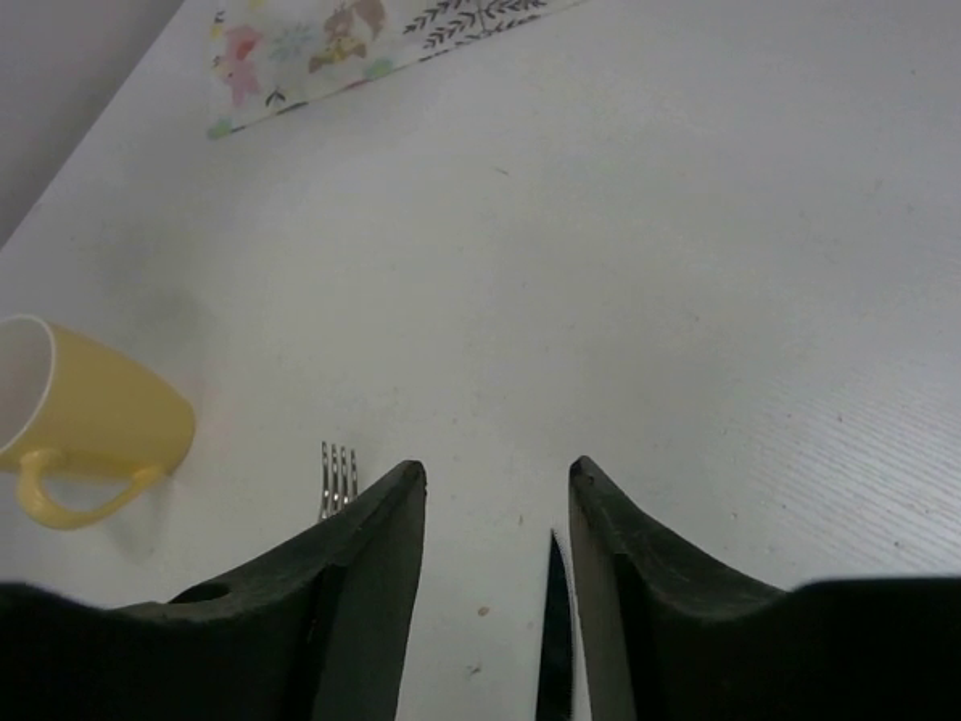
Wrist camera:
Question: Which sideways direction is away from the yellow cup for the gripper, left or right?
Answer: right

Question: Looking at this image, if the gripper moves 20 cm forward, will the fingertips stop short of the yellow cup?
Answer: nope

